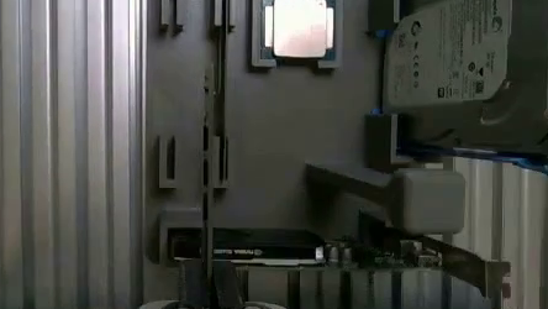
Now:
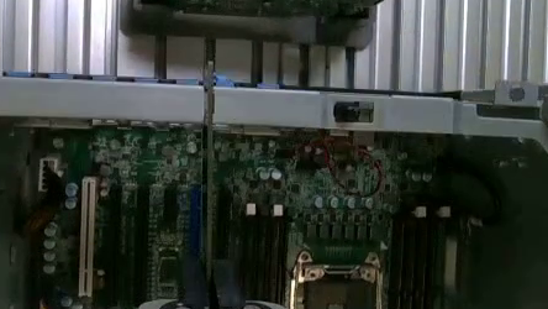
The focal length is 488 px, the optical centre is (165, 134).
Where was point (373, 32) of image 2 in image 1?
hidden
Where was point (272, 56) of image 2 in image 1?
[310, 281]
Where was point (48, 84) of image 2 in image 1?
out of view
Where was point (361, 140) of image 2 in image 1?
out of view
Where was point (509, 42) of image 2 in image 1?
out of view
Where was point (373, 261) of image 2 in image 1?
out of view
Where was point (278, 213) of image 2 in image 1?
out of view
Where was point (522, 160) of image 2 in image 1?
out of view
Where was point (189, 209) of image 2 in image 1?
out of view
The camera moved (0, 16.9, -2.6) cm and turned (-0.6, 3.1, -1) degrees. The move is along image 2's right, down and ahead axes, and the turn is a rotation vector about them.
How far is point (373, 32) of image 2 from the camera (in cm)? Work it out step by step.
Match in image 1: hidden, so can't triangulate
Depth by eye ≈ 40.7 cm
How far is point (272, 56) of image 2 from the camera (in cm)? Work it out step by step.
Match in image 1: (310, 281)
Lens distortion: small
With the camera's turn undone = (310, 281) rotated by (0.6, -3.1, 1) degrees = (279, 276)
Disparity in y = 276 - 56 = 220 px
Pixels from centre = 276 - 134 = 142 px
Depth = (focal length × move down - pixels from centre × move ahead) / disparity = (488 × 16.9 - 142 × (-2.6)) / 220 = (8247.2 - (-369.2)) / 220 = 8616.4 / 220 = 39.2 cm
